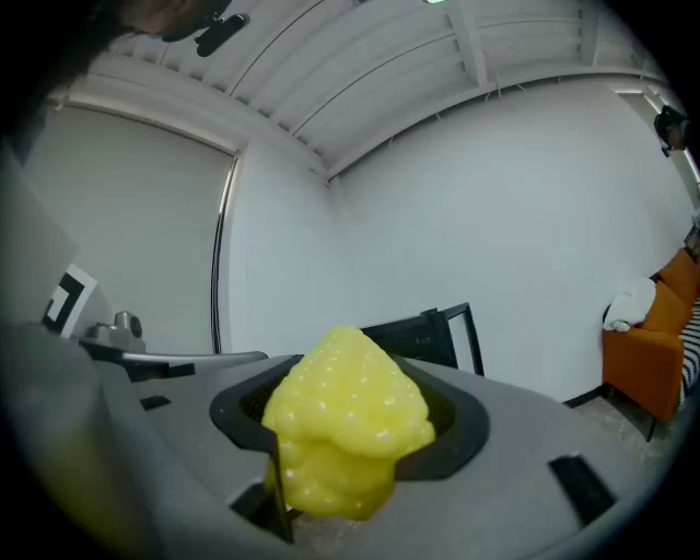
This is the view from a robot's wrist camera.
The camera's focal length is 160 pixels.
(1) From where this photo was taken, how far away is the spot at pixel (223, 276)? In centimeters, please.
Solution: 74
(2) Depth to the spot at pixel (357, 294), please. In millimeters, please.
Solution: 1488
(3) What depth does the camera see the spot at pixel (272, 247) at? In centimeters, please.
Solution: 96
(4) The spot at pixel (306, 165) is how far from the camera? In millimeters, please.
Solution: 1575
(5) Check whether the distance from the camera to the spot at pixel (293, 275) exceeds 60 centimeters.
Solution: yes
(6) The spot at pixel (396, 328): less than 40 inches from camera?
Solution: yes
